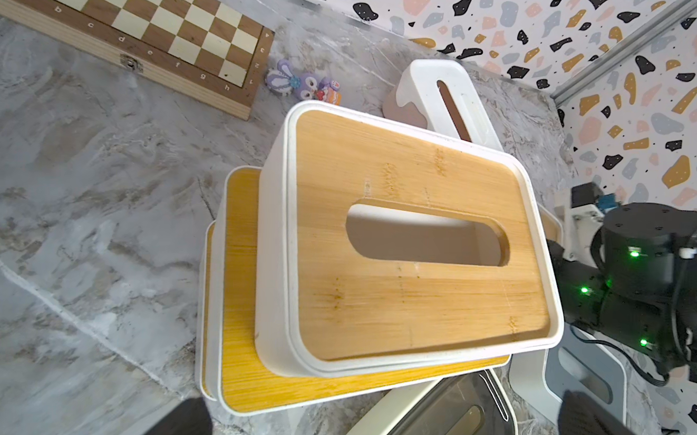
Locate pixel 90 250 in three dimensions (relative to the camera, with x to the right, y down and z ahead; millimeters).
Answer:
(-224, 27, 340)

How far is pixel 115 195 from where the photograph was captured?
362 millimetres

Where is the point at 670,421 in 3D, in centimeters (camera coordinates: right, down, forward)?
(65.0, 38.6, 64.9)

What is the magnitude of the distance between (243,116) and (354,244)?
12.56 inches

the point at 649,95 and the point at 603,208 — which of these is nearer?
the point at 603,208

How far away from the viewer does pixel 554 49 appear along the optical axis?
726 mm

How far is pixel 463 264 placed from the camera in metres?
0.184

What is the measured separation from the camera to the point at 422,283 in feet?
0.556

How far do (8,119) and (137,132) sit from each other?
9.3 cm

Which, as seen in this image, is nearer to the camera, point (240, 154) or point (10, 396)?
point (10, 396)

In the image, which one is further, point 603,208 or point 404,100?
point 404,100

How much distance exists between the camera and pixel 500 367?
49.3cm

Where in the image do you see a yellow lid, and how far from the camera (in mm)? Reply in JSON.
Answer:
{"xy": [244, 322], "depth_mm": 192}

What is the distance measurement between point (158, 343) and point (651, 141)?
92.5cm

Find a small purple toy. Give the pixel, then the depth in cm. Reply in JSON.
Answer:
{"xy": [304, 83], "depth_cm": 46.8}

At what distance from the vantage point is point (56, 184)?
1.135ft

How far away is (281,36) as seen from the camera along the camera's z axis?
513 millimetres

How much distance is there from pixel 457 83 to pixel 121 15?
0.417 m

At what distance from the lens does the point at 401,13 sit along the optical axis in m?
0.623

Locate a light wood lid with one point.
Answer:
[407,240]

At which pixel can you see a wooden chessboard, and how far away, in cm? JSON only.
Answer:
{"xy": [127, 3], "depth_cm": 39.6}
